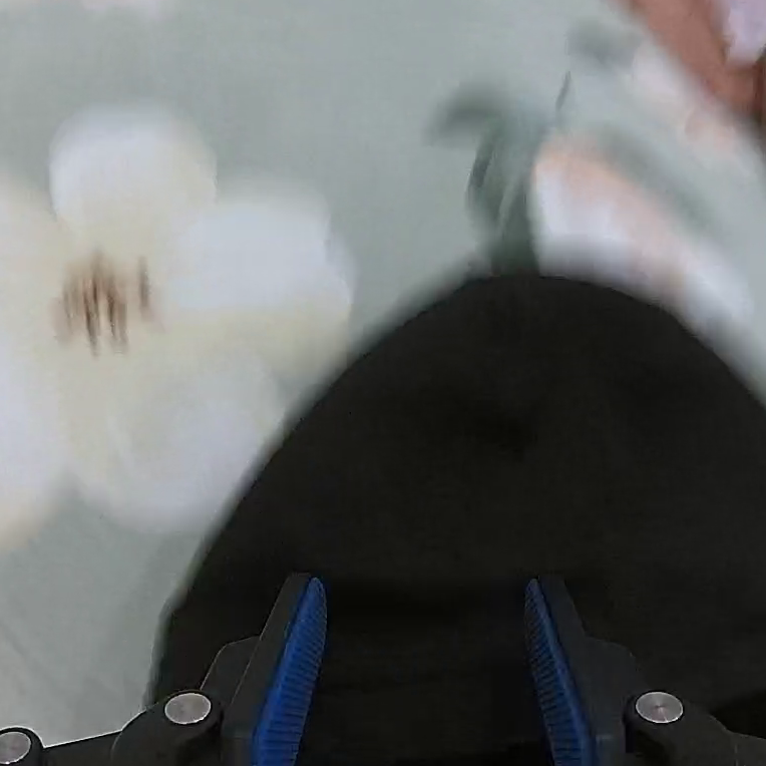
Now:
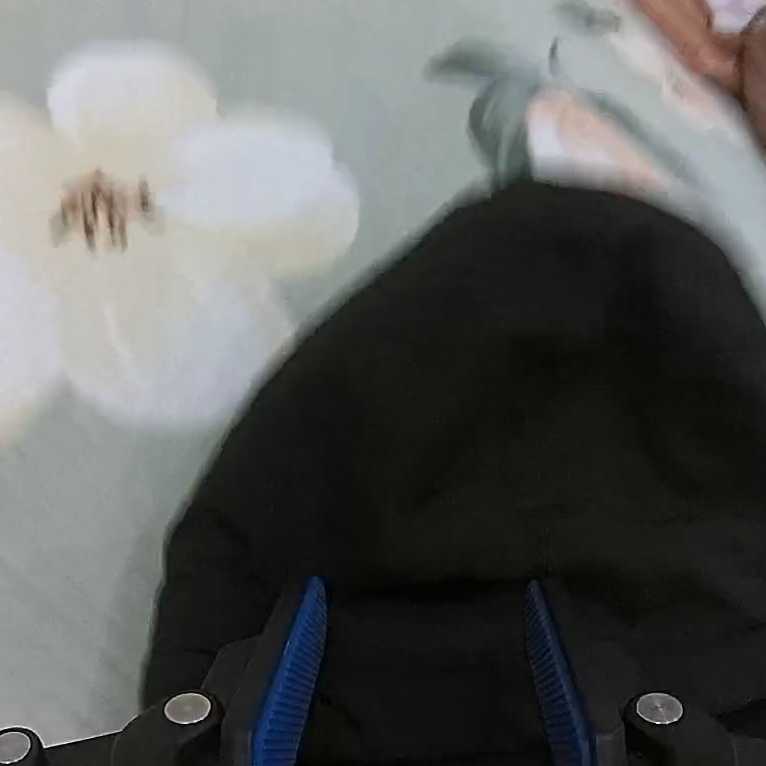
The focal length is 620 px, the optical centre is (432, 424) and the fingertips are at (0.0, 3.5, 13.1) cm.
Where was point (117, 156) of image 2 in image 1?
[117, 237]
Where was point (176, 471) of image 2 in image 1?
[176, 561]
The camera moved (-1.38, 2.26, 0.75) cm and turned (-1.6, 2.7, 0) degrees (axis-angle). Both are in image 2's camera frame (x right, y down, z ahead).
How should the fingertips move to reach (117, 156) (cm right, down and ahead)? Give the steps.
In image 1: (117, 237)
Lens distortion: too large to triangulate
Depth ≈ 19.2 cm
Right of the camera ≈ -11.6 cm
Down from the camera ≈ -9.9 cm
From the fingertips = (right, down, depth) − fingertips = (-11.6, -9.9, 19.2) − (0.0, 3.5, 13.1) = (-11.6, -13.4, 6.1) cm
Between the fingers? no
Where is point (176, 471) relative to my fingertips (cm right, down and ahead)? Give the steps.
In image 1: (176, 561)
Lens distortion: too large to triangulate
Depth ≈ 15.4 cm
Right of the camera ≈ -6.8 cm
Down from the camera ≈ 1.3 cm
From the fingertips = (right, down, depth) − fingertips = (-6.8, 1.3, 15.4) − (0.0, 3.5, 13.1) = (-6.8, -2.2, 2.3) cm
Between the fingers? no
